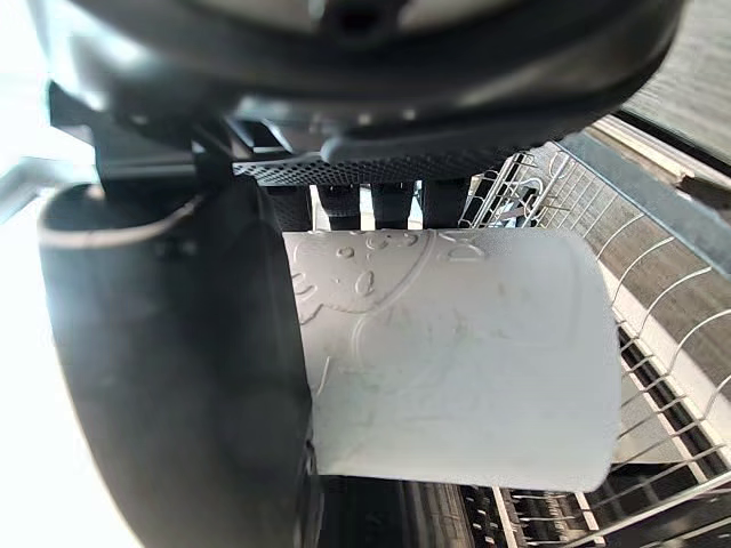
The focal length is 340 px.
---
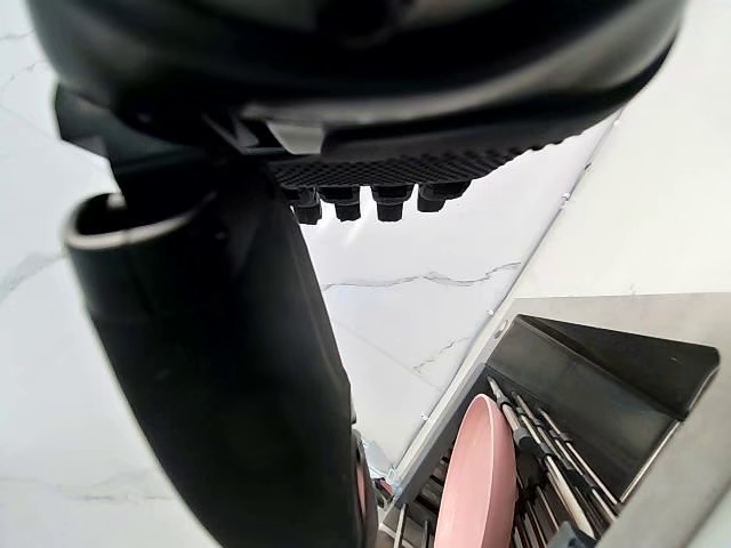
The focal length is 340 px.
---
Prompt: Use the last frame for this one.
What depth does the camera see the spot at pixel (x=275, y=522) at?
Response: About 6.2cm.

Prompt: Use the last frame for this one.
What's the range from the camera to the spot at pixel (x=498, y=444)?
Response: About 26.9cm.

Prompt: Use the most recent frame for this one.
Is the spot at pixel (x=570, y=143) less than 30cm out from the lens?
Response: No.

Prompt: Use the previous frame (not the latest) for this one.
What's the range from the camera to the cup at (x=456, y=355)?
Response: About 7.2cm.

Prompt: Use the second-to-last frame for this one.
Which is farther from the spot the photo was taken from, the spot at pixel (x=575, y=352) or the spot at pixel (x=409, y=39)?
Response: The spot at pixel (x=575, y=352).

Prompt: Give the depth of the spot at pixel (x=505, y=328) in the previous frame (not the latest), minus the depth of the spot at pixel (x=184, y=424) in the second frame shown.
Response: 2.0cm.

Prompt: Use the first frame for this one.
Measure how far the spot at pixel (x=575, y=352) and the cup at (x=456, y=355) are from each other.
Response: About 2.4cm.

